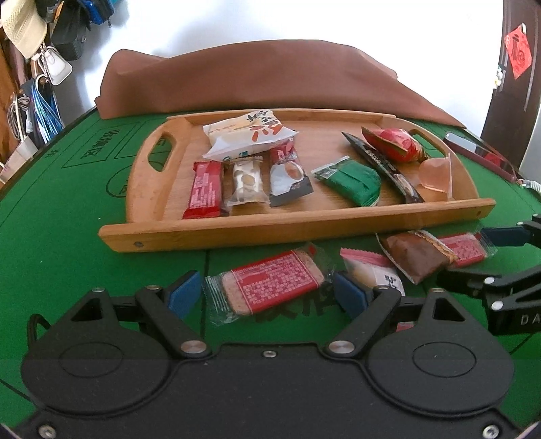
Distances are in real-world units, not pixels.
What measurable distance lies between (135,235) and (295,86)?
415 mm

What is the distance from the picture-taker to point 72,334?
5.2cm

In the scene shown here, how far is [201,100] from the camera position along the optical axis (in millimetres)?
434

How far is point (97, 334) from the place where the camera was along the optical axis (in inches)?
2.21

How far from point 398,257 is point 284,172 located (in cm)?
12.3

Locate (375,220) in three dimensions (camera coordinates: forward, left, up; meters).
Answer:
(0.178, -0.080, -0.006)

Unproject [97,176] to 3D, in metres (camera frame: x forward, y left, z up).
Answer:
(0.273, 0.224, 0.048)

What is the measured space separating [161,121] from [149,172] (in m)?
0.26

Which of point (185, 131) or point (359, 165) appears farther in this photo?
point (185, 131)

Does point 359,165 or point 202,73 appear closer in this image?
point 359,165

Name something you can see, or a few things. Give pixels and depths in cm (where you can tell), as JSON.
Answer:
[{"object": "brown cloth", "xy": [256, 78], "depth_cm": 44.3}, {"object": "wooden tray", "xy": [270, 230], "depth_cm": 17.2}, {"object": "hat", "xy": [24, 26]}]

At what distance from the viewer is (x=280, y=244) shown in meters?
0.19

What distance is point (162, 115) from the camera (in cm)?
43.7

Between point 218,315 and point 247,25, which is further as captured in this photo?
point 247,25

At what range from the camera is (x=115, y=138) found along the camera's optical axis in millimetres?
368

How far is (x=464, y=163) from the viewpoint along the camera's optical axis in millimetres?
322

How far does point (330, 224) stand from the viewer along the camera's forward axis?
17.4cm

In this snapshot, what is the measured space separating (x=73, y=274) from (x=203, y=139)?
0.23 metres
